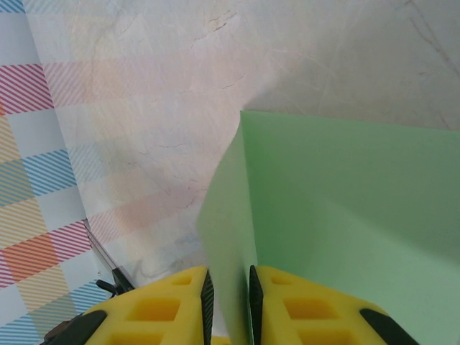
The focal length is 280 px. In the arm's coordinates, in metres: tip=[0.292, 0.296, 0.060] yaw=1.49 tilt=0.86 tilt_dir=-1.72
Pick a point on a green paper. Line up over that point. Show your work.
Green paper: pixel (355, 206)
Spot straight below the gripper: (318, 222)
Error right in the image ≈ 0.014 m
Error up in the image ≈ 0.014 m
Image right, in the arm's axes = (cos(yaw), sin(yaw)) = (cos(1.49), sin(1.49)) = (0.081, 0.997)
Image up, in the arm's axes = (-sin(yaw), cos(yaw)) = (-0.997, 0.081)
Move = error right * image right + error up * image up = 0.014 * (0.081, 0.997) + 0.014 * (-0.997, 0.081) = (-0.013, 0.015) m
Goal = tip + move = (0.292, 0.296) + (-0.013, 0.015) = (0.279, 0.311) m
Distance to move = sqrt((-0.013)^2 + 0.015^2) = 0.01985 m
Lined up before the move (within 0.02 m)? 0.01985 < 0.02, so yes
